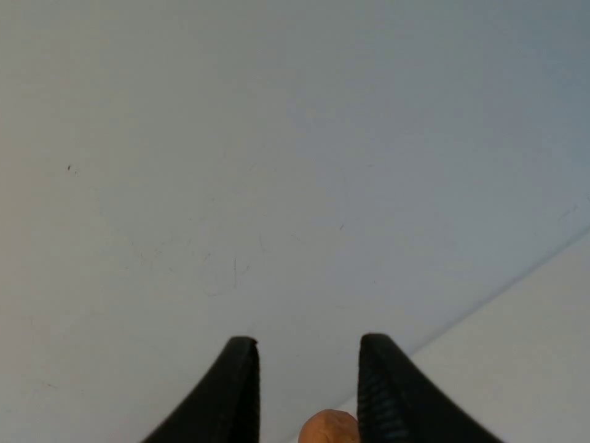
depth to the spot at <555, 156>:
535 mm
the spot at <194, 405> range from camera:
87 mm
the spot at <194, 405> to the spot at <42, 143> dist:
515 mm
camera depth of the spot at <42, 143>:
537 mm
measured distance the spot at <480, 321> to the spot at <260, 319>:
228 mm
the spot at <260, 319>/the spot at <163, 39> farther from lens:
the spot at <260, 319>
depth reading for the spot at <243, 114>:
532 mm
